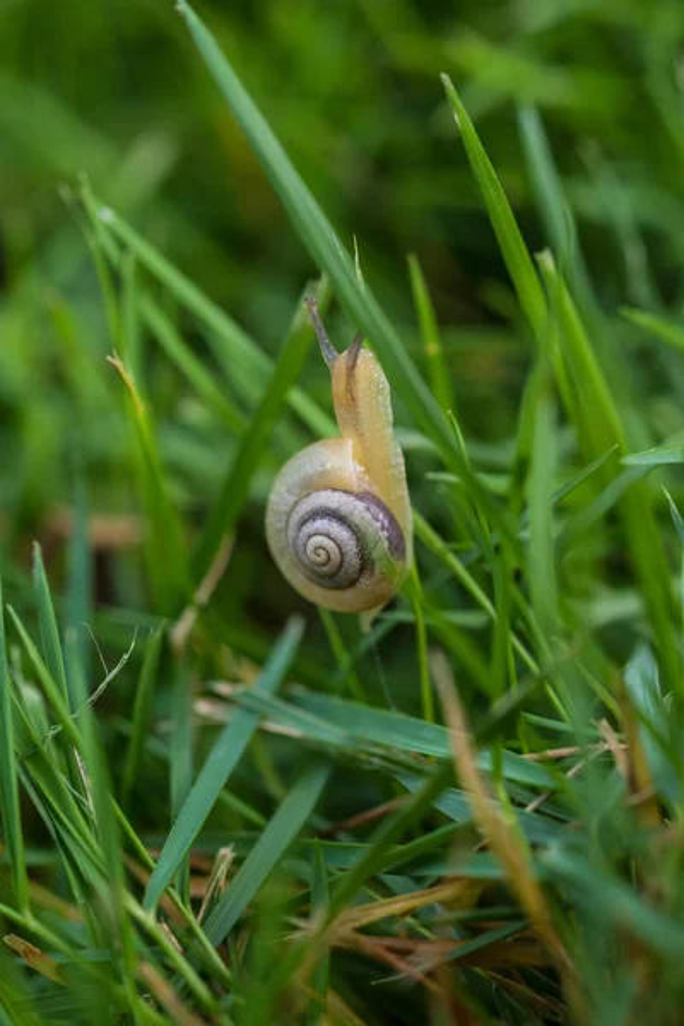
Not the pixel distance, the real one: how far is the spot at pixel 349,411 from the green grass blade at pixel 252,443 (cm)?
1.0 cm
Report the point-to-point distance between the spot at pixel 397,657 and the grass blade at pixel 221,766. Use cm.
3.9 cm
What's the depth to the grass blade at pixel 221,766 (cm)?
12.6 cm
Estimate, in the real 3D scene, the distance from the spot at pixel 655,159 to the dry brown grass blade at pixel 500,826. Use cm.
10.3 cm
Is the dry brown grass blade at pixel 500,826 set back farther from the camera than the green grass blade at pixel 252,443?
no
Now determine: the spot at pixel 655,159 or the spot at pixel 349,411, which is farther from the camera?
the spot at pixel 655,159
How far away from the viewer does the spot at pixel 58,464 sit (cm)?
18.7 cm
